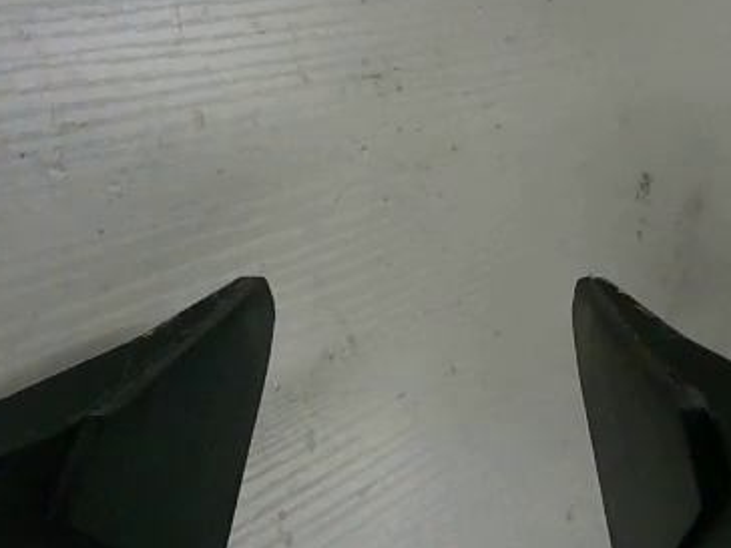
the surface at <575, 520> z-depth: 26 cm
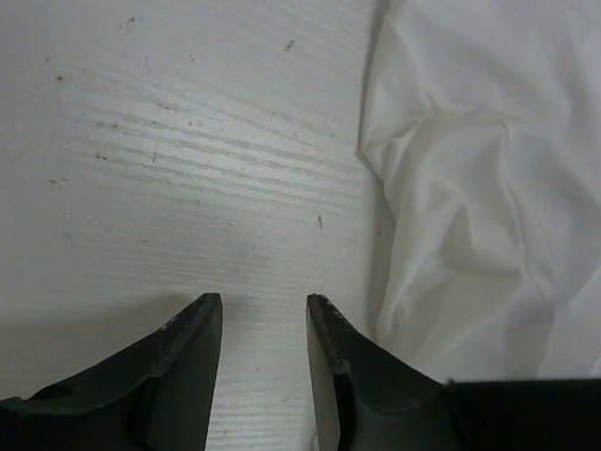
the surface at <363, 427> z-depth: 6 cm
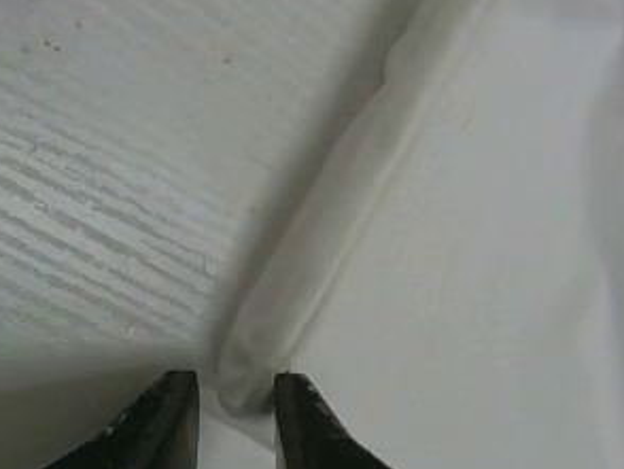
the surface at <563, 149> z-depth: 23 cm
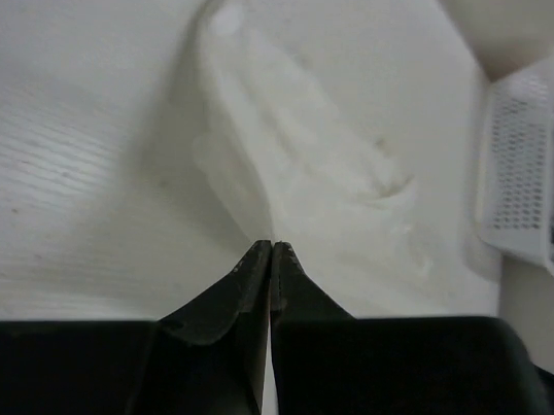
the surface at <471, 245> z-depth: 62 cm
